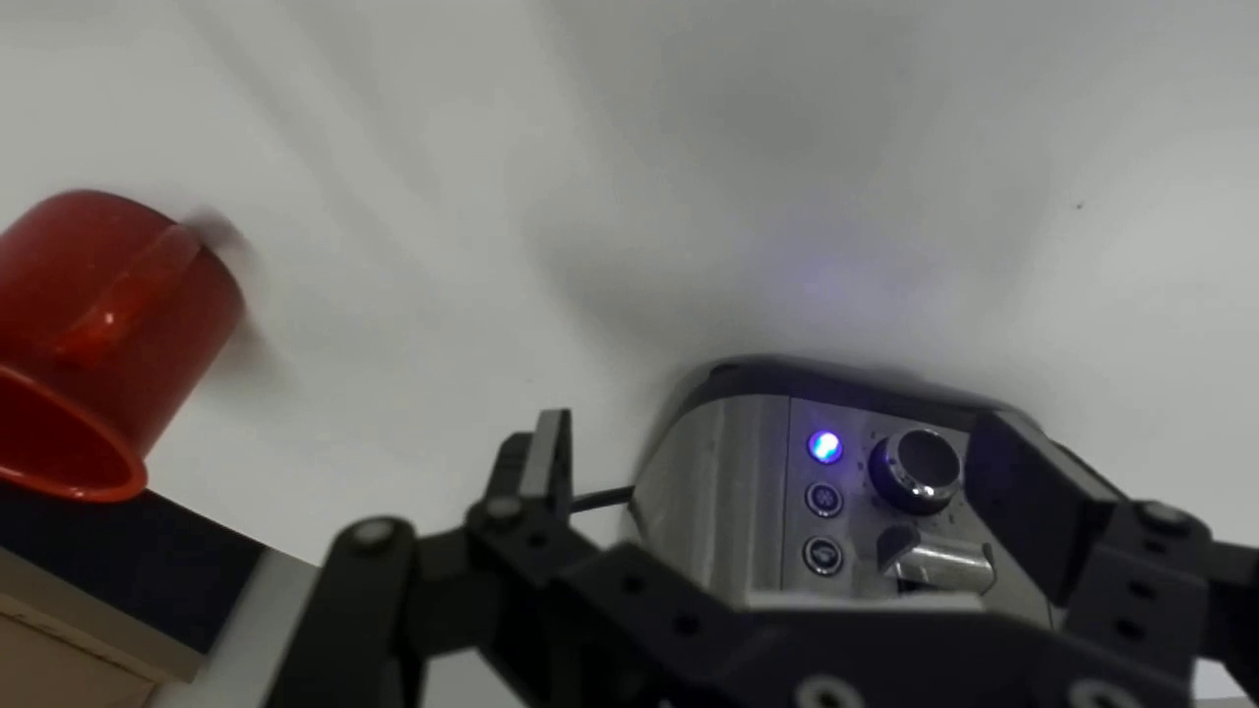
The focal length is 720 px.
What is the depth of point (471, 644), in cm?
11.5
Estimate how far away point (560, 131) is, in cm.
20.6
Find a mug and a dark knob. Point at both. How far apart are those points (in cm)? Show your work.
Mug: pixel (120, 296), depth ≈ 23.4 cm
Dark knob: pixel (916, 465), depth ≈ 21.8 cm
Gap in the image plane ≈ 25.7 cm
Depth gap = 23.4 − 21.8 = 1.6 cm
Total distance = √(gap in the image plane² + depth gap²) = √(25.7² + 1.6²) = 25.7 cm
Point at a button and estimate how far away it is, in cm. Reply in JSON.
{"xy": [823, 557], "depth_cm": 21.3}
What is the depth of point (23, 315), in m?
0.218
